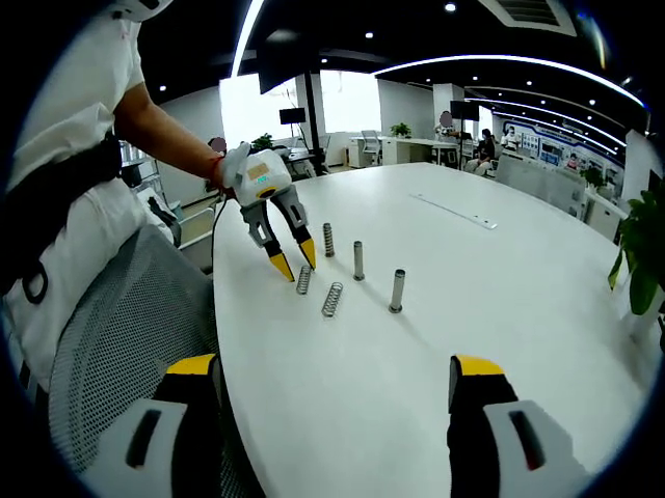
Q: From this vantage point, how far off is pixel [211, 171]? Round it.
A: 12 in or so.
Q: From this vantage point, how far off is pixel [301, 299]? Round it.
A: 12 in or so.
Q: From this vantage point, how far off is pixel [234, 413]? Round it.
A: 6 in or so.
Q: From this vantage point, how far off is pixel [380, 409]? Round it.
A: 6 in or so.
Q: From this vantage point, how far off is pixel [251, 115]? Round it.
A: 139 in or so.
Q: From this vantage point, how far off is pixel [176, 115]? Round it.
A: 109 in or so.
